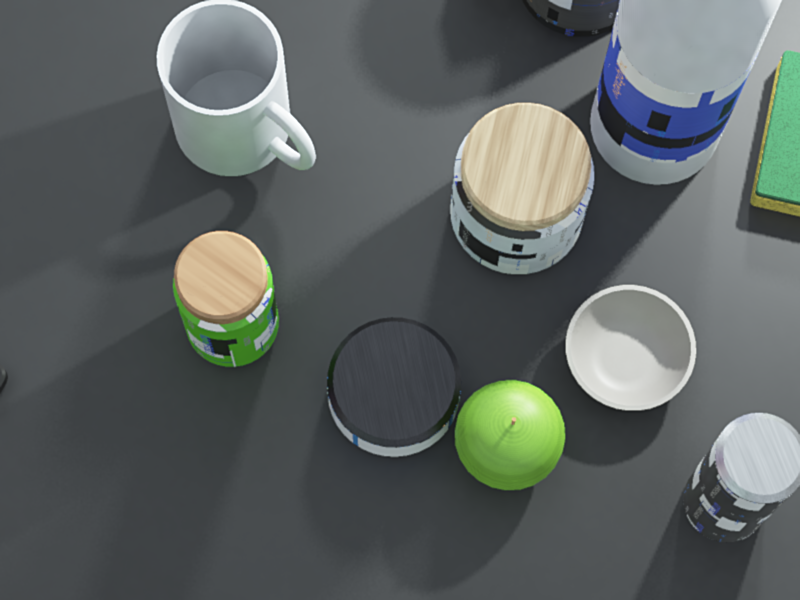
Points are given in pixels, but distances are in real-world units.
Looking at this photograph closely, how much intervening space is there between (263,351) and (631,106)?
0.925ft

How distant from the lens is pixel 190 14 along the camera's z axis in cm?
124.5

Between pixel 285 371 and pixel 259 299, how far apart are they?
105 mm

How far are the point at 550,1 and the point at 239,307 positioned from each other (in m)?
0.310

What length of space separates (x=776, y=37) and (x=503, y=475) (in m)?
0.375

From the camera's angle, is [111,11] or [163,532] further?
[111,11]

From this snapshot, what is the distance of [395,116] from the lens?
1.338m

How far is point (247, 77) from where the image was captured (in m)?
1.341

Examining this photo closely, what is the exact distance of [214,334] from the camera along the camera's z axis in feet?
3.967

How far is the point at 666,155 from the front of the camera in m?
1.274

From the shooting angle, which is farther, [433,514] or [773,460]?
[433,514]

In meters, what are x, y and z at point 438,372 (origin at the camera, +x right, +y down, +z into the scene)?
(0.024, 0.046, 1.249)

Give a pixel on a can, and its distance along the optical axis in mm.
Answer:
(394,386), 1246 mm

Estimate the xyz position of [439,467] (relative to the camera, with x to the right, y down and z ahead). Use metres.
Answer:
(0.025, 0.107, 1.267)

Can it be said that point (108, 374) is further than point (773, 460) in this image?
Yes

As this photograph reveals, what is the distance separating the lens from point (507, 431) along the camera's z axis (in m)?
1.210

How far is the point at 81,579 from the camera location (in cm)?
124.4

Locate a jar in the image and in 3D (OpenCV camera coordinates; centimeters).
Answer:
(521,188), at (7.5, -6.9, 122.1)

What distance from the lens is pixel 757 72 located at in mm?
1350
